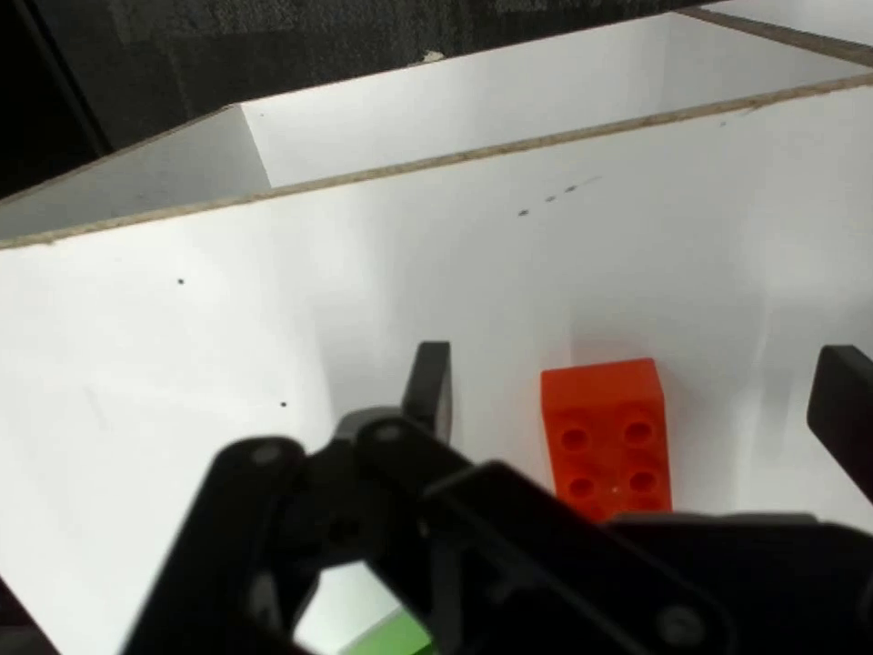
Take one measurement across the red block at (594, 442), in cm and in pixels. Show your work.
Physical size ≈ 3.2 cm
Edge pixels: (548, 448), (667, 434)
Apparent size = √((667 - 548)² + (448 - 434)²) = 120 px
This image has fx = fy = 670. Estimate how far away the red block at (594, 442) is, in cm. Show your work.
Depth = focal length × physical size / apparent size = 670 × 3.2 / 120 = 17.9 cm
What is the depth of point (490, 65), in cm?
46.0
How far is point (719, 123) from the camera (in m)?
0.161
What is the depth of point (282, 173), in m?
0.505
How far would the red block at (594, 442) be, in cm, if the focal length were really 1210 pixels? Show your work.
Depth = focal length × physical size / apparent size = 1210 × 3.2 / 120 = 32.3 cm
